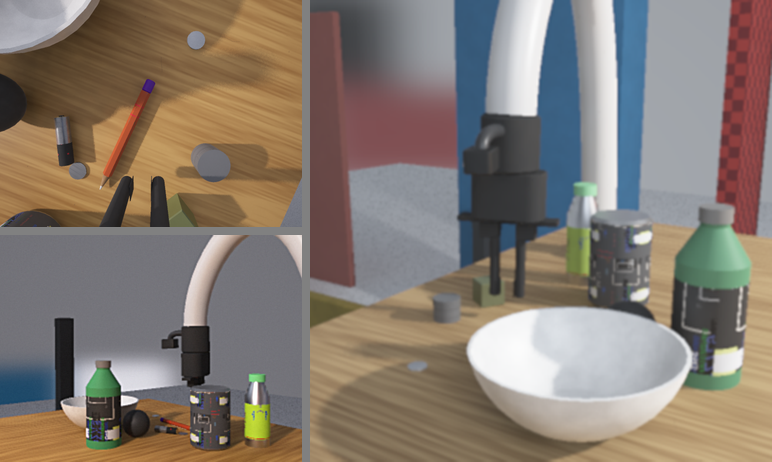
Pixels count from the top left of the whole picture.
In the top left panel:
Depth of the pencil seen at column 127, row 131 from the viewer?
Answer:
168 millimeters or so.
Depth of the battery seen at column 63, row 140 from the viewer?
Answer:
164 millimeters or so.
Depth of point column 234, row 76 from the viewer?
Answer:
174 millimeters or so.
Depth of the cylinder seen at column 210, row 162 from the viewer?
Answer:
153 millimeters or so.
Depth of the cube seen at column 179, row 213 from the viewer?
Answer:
151 millimeters or so.
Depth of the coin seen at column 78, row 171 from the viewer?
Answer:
178 millimeters or so.
